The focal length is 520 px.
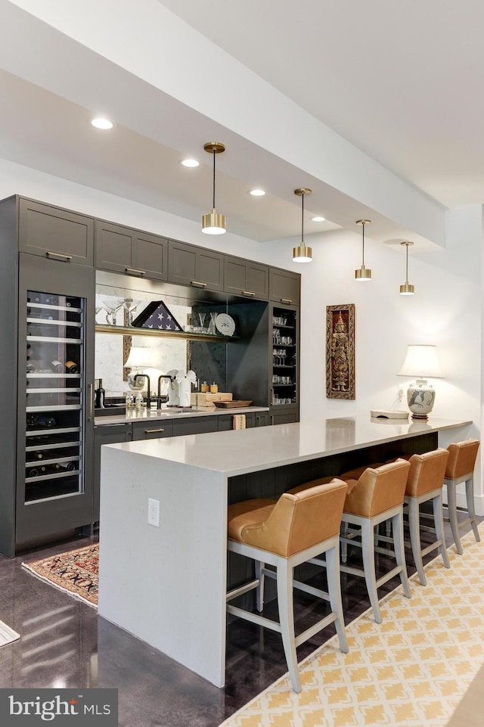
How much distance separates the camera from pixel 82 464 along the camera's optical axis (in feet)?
13.2

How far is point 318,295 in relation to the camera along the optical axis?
6176 mm

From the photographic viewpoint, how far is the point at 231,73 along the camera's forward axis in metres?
2.61

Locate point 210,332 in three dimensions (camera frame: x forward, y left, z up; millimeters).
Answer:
(5898, 356, 352)

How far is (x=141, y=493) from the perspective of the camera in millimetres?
2555

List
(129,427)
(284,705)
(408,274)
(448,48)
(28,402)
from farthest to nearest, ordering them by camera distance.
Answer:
(408,274)
(129,427)
(28,402)
(448,48)
(284,705)

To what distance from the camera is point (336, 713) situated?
2016mm

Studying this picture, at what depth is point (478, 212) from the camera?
4.99 m

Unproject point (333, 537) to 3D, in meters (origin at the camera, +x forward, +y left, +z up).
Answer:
(2.46, -0.43, -0.82)

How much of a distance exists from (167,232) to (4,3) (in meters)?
3.68

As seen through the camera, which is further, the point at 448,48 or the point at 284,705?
the point at 448,48

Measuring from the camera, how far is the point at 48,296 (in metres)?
3.82

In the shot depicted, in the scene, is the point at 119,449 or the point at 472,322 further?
the point at 472,322

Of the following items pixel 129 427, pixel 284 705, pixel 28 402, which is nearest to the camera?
pixel 284 705

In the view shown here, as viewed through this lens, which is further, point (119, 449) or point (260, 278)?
point (260, 278)

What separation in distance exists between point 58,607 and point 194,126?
8.70 ft

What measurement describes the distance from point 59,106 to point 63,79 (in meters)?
1.09

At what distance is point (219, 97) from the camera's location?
2.53m

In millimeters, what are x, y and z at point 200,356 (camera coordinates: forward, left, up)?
(5992, 475, 78)

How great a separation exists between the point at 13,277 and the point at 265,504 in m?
2.34

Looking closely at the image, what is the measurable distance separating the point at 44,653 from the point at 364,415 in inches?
144

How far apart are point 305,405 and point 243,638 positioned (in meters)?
3.85

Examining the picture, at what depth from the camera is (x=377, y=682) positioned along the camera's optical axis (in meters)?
2.21
